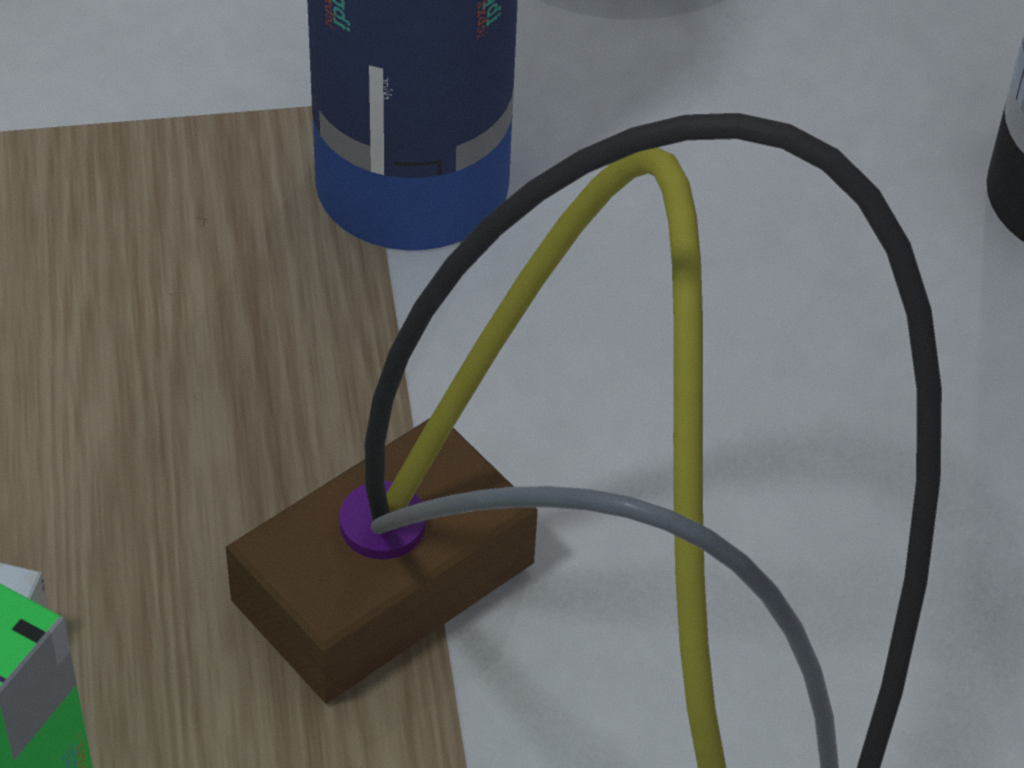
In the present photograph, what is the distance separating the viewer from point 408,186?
928 mm

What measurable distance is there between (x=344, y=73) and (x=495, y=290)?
0.106 meters

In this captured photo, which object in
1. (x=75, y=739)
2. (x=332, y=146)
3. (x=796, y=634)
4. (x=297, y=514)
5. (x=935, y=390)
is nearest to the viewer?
(x=796, y=634)

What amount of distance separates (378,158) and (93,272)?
11.9 cm

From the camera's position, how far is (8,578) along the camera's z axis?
0.810 meters

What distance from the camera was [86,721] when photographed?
821 mm

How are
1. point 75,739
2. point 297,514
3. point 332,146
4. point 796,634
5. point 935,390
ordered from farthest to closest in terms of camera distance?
point 332,146 > point 297,514 > point 75,739 > point 935,390 > point 796,634

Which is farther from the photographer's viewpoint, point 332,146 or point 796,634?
point 332,146

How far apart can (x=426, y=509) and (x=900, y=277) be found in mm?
128

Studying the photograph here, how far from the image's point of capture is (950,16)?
1049 mm

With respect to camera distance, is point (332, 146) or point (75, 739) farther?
point (332, 146)

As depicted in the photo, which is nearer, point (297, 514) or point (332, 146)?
point (297, 514)

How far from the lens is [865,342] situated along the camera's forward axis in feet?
3.068

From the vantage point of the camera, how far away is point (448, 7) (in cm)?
86.2

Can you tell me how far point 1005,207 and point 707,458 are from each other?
0.170m

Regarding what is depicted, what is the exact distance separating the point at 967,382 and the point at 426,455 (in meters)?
0.229

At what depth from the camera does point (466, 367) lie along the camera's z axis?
30.99 inches

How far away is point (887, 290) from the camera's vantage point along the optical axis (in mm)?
952

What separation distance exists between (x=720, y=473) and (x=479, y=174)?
14.7 centimetres

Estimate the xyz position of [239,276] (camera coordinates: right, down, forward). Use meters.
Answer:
(-0.103, -0.041, 0.945)

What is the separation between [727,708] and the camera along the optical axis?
83.3cm

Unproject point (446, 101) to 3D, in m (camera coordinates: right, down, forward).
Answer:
(-0.023, -0.101, 0.897)

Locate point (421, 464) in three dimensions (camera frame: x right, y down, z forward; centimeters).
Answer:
(-2.9, 2.6, 81.1)
